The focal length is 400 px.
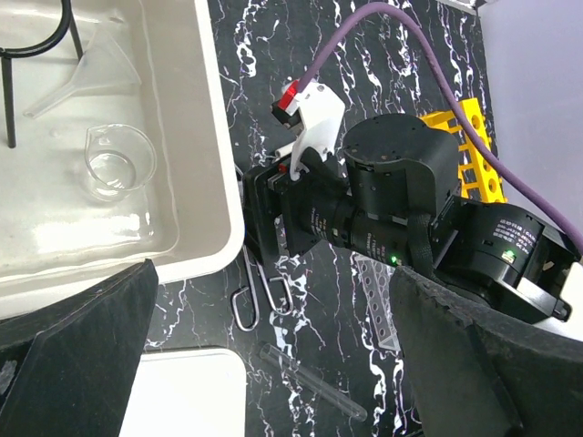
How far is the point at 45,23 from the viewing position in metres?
0.36

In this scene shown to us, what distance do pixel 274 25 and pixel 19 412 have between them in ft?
1.74

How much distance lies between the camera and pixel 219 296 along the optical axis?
0.43 meters

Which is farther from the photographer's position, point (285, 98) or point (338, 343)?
point (338, 343)

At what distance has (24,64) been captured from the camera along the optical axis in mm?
348

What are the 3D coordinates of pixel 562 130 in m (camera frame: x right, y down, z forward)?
(0.483, -0.157, 0.714)

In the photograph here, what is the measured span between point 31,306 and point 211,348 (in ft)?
0.75

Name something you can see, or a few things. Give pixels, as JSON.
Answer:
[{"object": "black ring stand", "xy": [6, 55]}, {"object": "clear funnel", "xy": [88, 76]}, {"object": "glass beaker", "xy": [117, 164]}]

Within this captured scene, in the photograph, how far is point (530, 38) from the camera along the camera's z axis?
2.466 ft

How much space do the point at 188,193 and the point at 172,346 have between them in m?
0.17

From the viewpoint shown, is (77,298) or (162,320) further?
(162,320)

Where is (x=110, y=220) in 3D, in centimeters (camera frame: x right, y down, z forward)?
(-17.5, 0.2, 37.4)

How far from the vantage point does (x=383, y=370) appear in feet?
1.81

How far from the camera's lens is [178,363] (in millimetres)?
387

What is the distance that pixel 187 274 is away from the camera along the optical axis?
0.27 meters

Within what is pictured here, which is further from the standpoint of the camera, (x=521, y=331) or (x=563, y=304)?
(x=563, y=304)

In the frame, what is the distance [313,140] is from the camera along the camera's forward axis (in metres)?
0.32

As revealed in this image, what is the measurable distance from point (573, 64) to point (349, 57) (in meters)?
0.42
